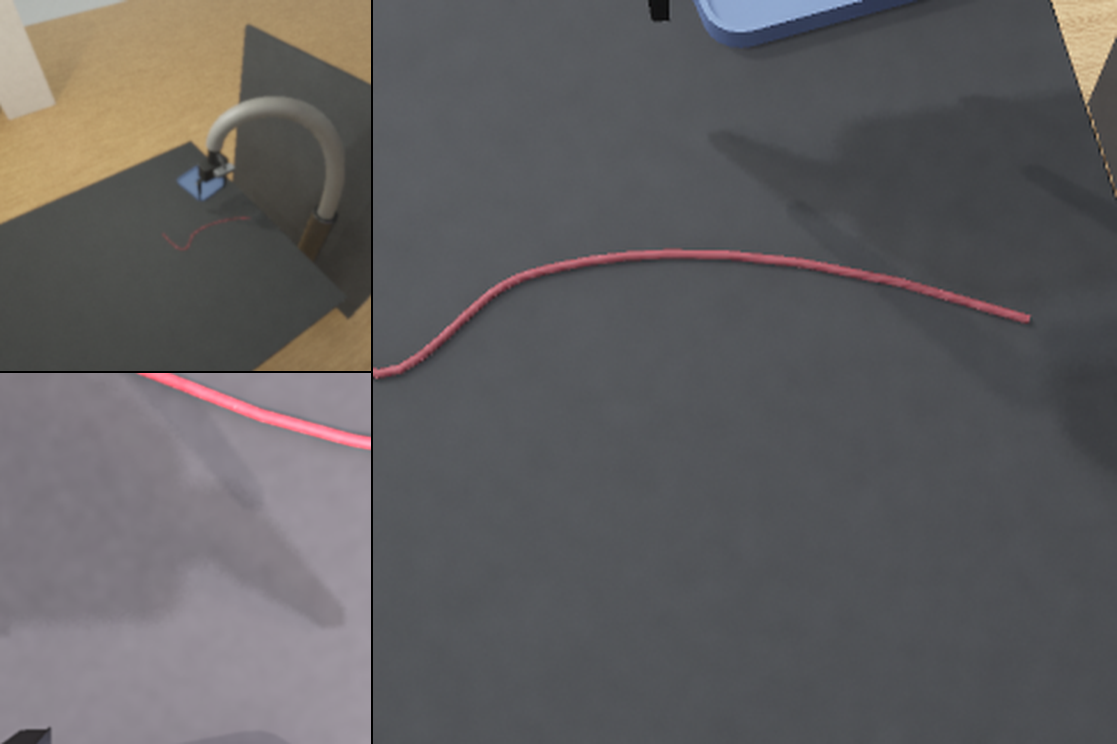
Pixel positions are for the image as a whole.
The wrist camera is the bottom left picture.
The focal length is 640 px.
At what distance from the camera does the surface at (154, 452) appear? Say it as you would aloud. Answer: Twenty-three centimetres
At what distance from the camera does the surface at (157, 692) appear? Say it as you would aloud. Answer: Twenty-four centimetres
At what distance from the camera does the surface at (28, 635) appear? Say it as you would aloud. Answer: Twenty-four centimetres
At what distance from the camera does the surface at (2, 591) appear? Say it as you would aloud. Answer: Twenty-four centimetres
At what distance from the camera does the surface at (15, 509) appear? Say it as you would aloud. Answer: Twenty-four centimetres
